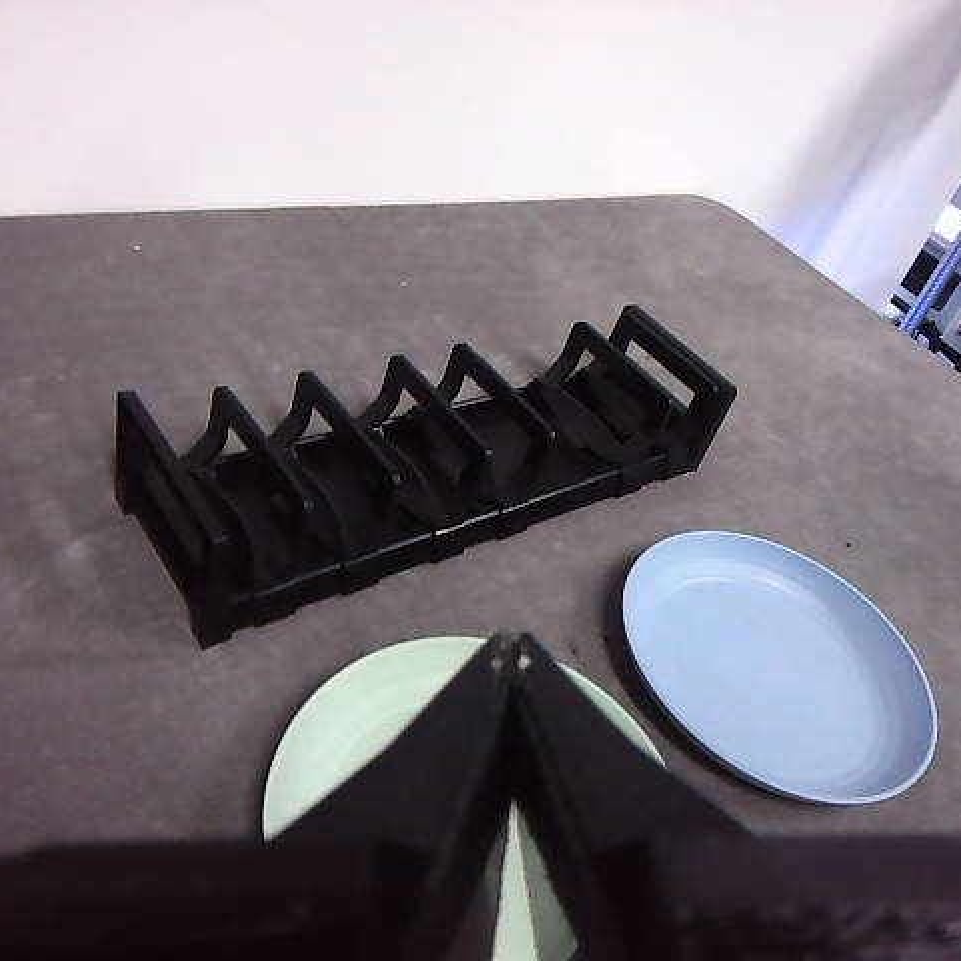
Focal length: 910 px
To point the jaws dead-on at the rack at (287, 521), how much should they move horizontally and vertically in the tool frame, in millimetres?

left by 121 and down by 122

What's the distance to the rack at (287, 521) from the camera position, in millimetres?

496

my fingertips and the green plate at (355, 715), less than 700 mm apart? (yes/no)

Yes.

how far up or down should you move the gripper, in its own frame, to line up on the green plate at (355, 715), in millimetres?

down by 195

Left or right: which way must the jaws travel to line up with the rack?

left

